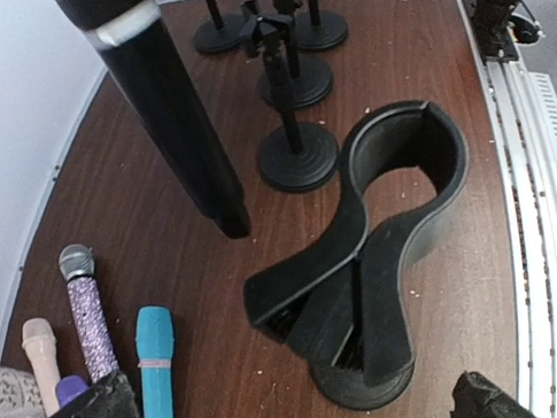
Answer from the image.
[INFO] the point at (139,225) observed depth: 52 centimetres
[INFO] the point at (182,353) observed depth: 43 centimetres
[INFO] the point at (378,294) observed depth: 10 centimetres
